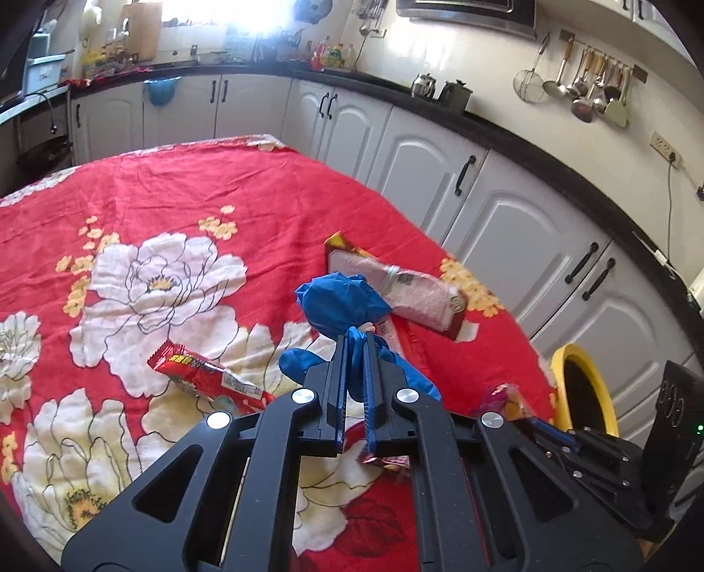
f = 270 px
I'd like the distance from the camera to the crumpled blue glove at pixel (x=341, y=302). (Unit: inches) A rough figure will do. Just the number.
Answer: 5
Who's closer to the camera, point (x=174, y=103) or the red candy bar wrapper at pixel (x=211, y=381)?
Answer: red candy bar wrapper at pixel (x=211, y=381)
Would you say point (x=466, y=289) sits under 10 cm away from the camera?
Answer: no
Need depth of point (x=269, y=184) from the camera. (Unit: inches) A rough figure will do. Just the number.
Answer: 14
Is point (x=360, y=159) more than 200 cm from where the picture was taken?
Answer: no
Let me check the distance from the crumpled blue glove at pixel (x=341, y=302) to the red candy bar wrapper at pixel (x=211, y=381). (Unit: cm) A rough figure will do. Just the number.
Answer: 9
